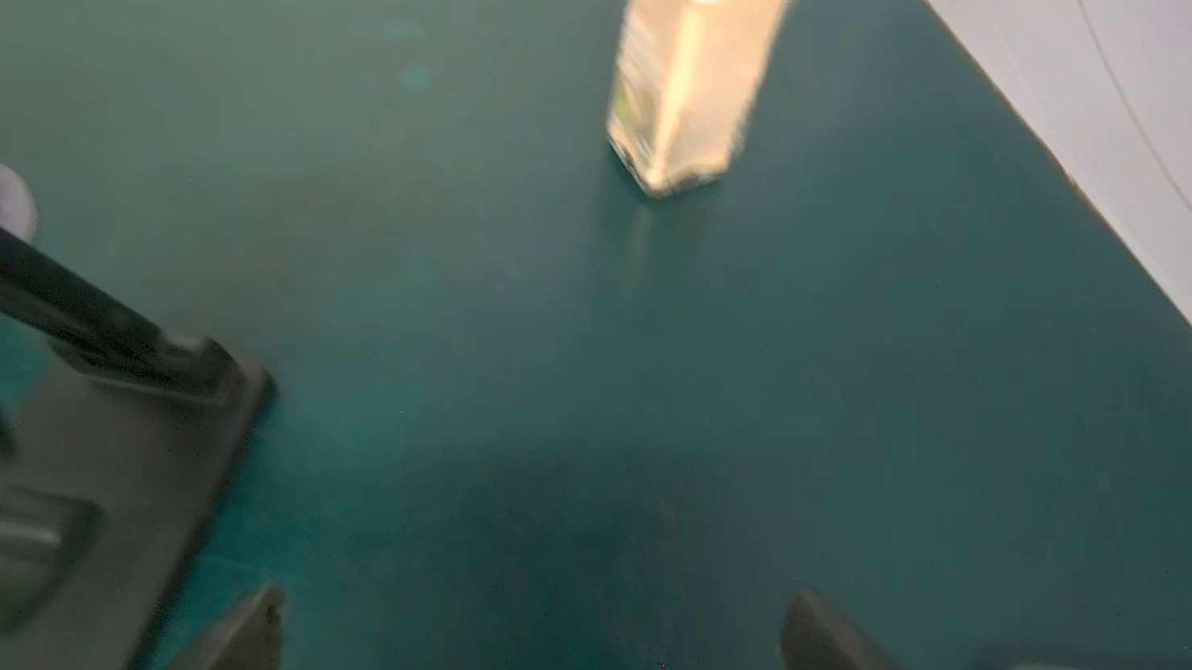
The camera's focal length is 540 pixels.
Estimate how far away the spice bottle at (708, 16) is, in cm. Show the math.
True size ≈ 5.2 cm
Edges: (626, 4), (781, 28)
Size in pixels = √((781 − 626)² + (28 − 4)²) = 157 px
Depth = focal length × true size ÷ size in pixels = 540 × 5.2 ÷ 157 = 17.9 cm
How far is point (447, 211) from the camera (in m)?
0.226
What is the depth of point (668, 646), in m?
0.143
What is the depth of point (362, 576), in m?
0.151
